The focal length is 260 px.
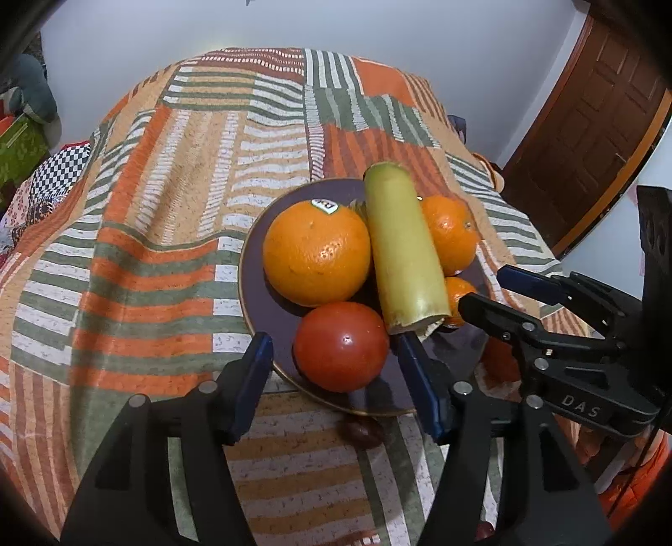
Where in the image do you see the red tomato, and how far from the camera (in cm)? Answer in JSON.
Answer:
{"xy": [340, 347], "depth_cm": 11.8}

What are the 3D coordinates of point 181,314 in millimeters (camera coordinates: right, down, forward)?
(-101, 28, 144)

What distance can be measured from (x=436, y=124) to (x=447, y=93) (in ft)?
3.85

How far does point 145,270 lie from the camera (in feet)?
0.51

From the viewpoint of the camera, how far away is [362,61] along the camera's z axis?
1.408ft

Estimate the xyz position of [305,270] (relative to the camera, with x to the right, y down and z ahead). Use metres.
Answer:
(-0.016, -0.001, 0.135)

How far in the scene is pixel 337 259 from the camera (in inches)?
5.40

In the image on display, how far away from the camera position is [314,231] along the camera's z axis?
138 mm

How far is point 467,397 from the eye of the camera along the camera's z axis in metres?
0.07

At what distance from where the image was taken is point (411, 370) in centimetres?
9.4

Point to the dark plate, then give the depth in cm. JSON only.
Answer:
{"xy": [261, 311], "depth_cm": 14.9}

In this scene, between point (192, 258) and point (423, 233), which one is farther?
point (192, 258)

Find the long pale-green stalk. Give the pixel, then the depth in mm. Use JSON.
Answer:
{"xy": [403, 248], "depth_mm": 130}

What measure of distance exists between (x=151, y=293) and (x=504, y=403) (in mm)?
209

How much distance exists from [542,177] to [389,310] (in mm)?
2128

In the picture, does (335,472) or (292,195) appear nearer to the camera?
(335,472)

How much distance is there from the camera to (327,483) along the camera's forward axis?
10.9cm

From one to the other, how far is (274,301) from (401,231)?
0.284 ft

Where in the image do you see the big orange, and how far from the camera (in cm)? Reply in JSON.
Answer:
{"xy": [317, 252], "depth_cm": 13.6}

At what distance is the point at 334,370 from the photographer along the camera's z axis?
0.383 feet

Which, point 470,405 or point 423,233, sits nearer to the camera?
point 470,405
